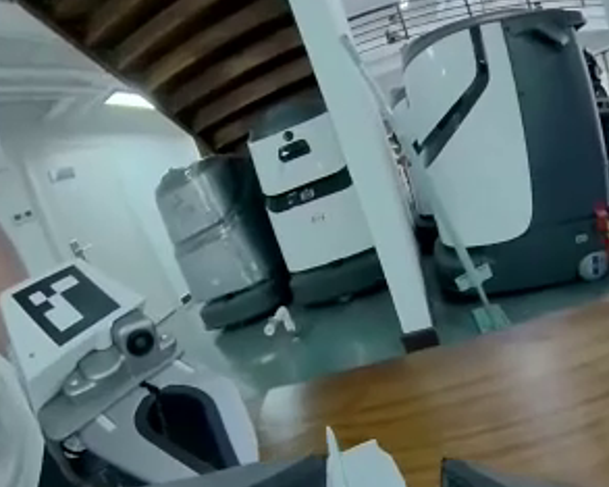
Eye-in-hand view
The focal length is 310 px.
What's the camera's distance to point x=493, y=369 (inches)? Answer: Depth: 9.4 in.
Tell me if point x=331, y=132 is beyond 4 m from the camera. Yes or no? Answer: no
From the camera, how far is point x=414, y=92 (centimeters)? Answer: Approximately 112.1 cm.
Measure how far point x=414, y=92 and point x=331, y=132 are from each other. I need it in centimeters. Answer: I'd say 52.9 cm.
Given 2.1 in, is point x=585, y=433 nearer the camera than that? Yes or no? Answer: no
